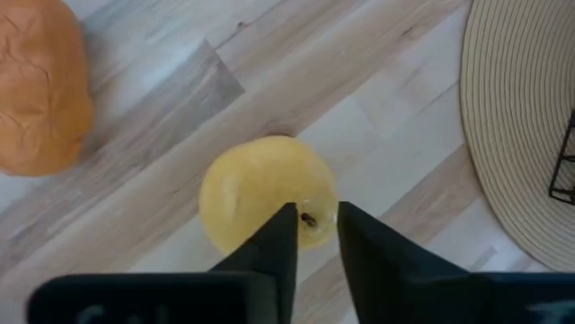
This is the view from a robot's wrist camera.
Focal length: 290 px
Q1. Is the gap between the camera and the surface at <189, 48> smaller than 10 cm? True or false?
A1. false

Q2. Which is closer: the surface at <243, 31>, the surface at <370, 184>? Tell me briefly.
A2. The surface at <243, 31>, by the look of it.

Q3. What is the depth value of the surface at <278, 272>? Tell me briefly.
A3. 6 cm or so.

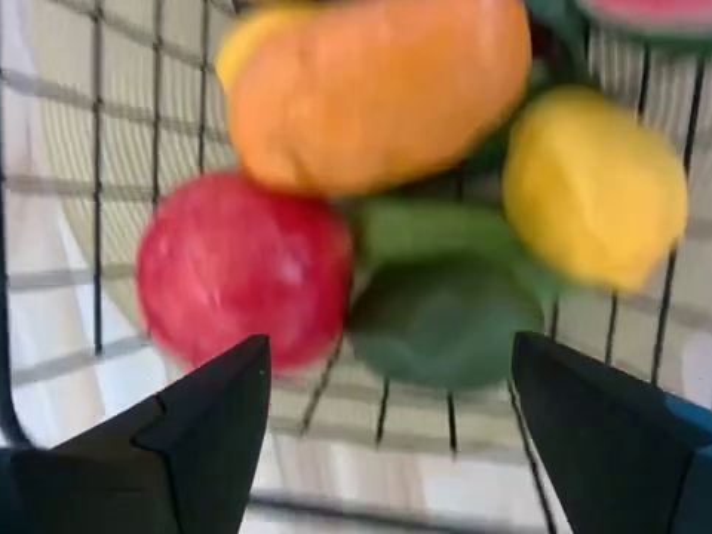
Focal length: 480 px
Q4. Is the gap between the camera and the surface at <554, 132> smaller than 30 cm? True or false?
A4. true

Q5. Which is closer: the surface at <600, 100>, the surface at <558, 334>? Tell me briefly.
A5. The surface at <600, 100>, by the look of it.

Q6. What is the depth value of the surface at <469, 45>? Tell me briefly.
A6. 13 cm or so.

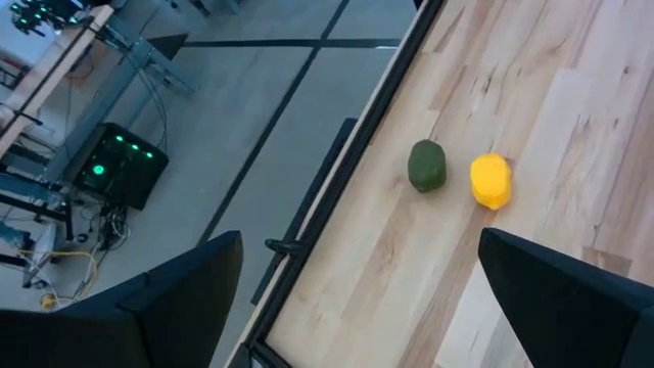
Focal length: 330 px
Q7. Is the gap between the camera and the surface at <487, 32> smaller than 20 cm? True or false?
A7. false

Q8. Which is closer: the surface at <53, 249>, the surface at <566, 117>? Tell me briefly.
A8. The surface at <566, 117>, by the look of it.

Q9. What is the depth value of the surface at <616, 340>? Tell me briefly.
A9. 6 cm or so.

